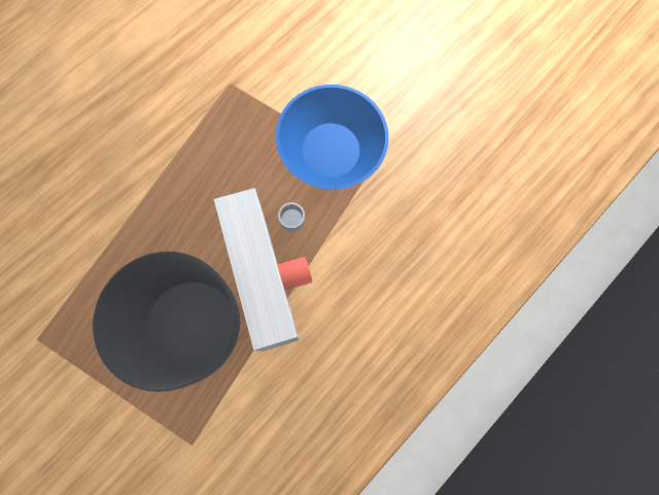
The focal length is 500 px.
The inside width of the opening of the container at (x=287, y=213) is 2.6cm.
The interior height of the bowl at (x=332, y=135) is 3.9cm.
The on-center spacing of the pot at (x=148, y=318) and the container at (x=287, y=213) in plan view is 16.7cm.
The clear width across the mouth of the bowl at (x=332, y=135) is 12.1cm.
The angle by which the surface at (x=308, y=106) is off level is 57 deg.
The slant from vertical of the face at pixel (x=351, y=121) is 40 deg.
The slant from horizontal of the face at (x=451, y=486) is 90 deg.
